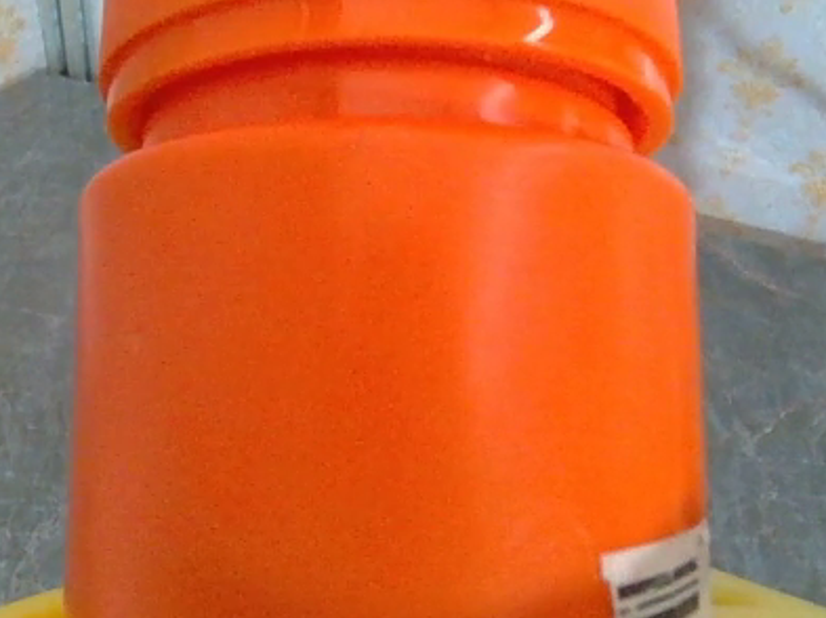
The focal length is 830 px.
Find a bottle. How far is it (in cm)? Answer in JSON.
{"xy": [387, 379], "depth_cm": 5.0}
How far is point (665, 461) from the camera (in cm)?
5.6
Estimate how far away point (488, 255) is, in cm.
5.1
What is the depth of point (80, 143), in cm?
59.6
